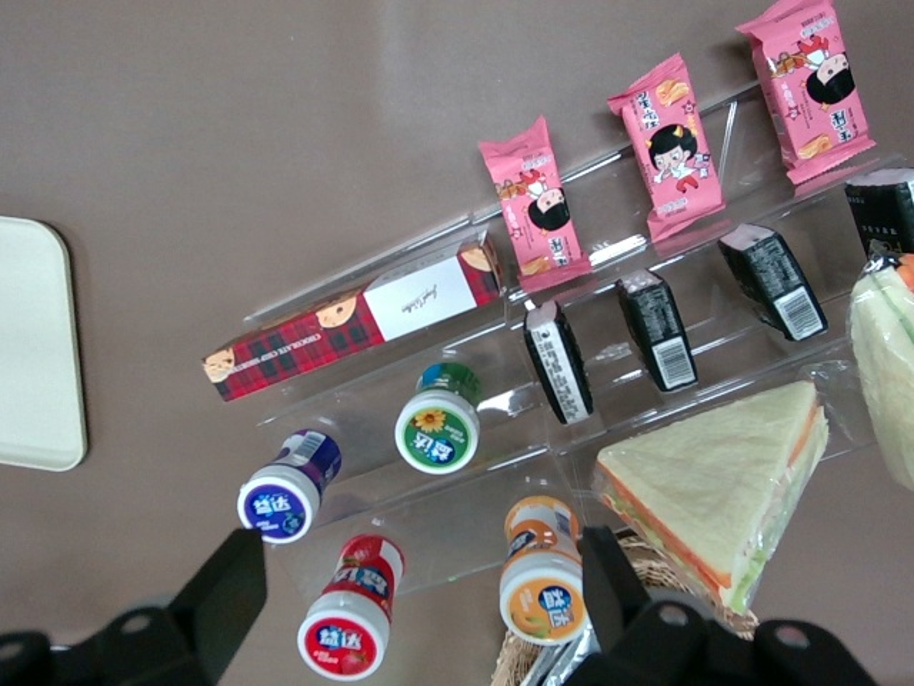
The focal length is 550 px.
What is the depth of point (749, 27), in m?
0.382
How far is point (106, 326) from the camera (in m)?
0.550
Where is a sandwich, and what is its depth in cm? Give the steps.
Pixel: (709, 485)
Edge pixels: (698, 415), (757, 580)
Apparent span = sqrt((757 - 698)^2 + (580 - 415)^2) = 175 px
Real span ≈ 9.9 cm
Distance from the camera = focal length * real span / apparent span = 550 * 9.9 / 175 = 31.1 cm
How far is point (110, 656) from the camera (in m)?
0.089
